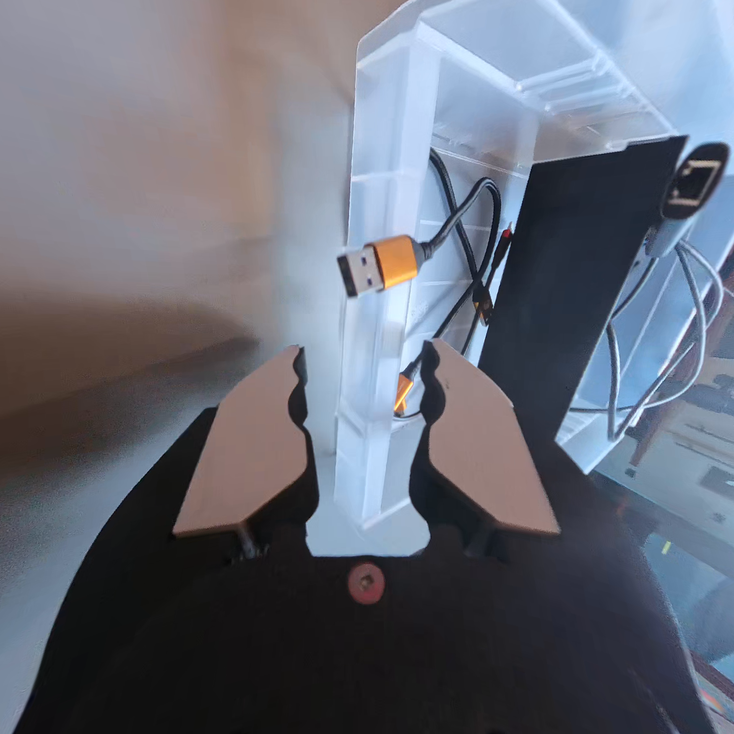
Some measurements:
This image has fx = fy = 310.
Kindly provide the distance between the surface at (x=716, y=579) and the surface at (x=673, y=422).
217.2 cm.
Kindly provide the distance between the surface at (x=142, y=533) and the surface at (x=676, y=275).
36.6 cm.
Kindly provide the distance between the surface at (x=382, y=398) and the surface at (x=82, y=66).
13.9 cm.
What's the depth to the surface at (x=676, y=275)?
25.0 cm.
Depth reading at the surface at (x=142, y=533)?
6.0 cm.
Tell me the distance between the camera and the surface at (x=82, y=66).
8.5 cm.
